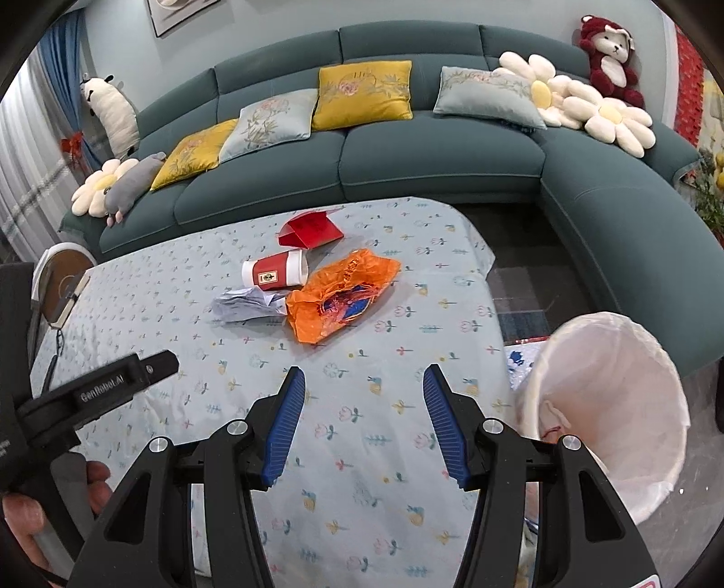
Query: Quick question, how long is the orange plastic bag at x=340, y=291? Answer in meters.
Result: 0.145 m
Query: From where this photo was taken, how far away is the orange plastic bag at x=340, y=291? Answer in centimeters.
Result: 33.9 cm
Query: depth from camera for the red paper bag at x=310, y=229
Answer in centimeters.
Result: 39.3 cm
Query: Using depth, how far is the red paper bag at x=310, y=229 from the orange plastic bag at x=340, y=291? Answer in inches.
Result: 4.6 in
